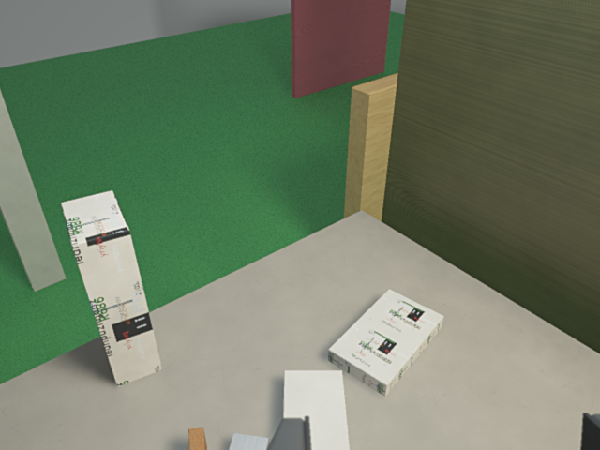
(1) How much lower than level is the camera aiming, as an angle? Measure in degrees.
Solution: 35°
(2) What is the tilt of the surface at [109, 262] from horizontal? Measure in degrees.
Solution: 90°
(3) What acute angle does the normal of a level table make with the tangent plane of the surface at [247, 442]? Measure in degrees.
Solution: 90°
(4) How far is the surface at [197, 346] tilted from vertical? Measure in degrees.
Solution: 90°
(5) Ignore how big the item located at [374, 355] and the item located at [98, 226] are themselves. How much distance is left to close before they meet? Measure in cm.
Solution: 21 cm
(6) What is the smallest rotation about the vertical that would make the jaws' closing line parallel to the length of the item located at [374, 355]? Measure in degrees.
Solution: 50°
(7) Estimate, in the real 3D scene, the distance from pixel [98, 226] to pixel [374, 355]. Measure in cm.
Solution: 35 cm
